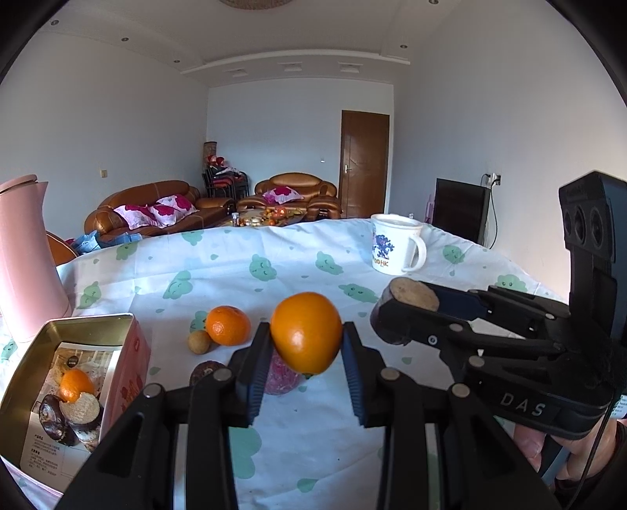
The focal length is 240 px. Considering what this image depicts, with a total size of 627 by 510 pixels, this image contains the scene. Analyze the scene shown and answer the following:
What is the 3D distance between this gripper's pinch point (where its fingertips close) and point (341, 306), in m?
0.19

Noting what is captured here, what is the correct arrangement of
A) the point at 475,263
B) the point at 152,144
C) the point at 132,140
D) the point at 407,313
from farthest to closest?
the point at 152,144 > the point at 132,140 > the point at 475,263 > the point at 407,313

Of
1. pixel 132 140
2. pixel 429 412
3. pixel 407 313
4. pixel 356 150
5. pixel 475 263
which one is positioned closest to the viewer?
pixel 429 412

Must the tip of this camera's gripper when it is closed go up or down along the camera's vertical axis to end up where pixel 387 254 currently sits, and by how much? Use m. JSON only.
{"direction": "up", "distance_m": 0.060}

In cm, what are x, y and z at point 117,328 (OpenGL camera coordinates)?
(-20.5, -6.5, -19.4)

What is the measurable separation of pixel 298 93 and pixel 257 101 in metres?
0.78

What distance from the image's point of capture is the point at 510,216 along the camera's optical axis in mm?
1047

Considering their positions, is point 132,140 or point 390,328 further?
point 132,140

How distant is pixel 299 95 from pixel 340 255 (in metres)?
4.39

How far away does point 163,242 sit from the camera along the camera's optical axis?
37.4 centimetres

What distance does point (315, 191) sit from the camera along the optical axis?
372.0cm

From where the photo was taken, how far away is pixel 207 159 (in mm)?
3774

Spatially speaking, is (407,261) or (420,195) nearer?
(407,261)

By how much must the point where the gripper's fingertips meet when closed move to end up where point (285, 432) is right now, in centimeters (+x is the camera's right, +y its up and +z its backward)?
(-1.6, -8.8, -1.9)

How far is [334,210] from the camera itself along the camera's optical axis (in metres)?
3.37

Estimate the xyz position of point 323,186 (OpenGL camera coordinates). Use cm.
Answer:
(26.9, 133.4, -374.2)

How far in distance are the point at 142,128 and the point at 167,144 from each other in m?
0.63

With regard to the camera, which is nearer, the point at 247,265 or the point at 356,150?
the point at 247,265

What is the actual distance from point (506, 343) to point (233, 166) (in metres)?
4.72

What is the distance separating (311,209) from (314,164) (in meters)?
1.25

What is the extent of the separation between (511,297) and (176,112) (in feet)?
14.37

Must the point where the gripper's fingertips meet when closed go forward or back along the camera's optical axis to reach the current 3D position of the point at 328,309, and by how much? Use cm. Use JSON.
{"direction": "back", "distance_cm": 2.2}

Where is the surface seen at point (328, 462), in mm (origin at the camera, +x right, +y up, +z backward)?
(15, -134, -126)

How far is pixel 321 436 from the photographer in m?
0.15

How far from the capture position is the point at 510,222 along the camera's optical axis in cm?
105.3

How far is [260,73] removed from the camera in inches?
124.65

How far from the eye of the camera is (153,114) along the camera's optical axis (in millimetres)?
2380
